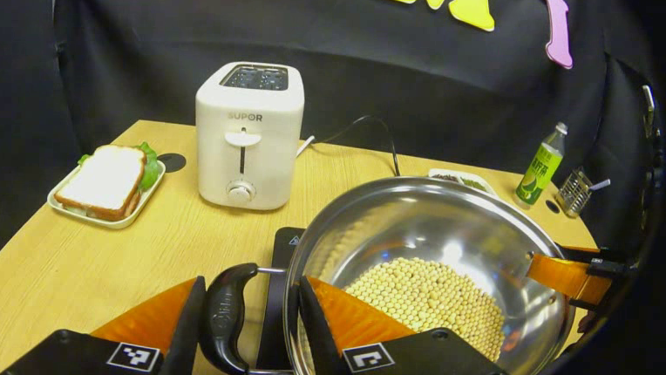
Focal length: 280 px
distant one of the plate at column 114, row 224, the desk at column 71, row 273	plate
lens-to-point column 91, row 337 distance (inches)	2
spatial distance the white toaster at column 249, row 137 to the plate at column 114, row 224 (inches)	7
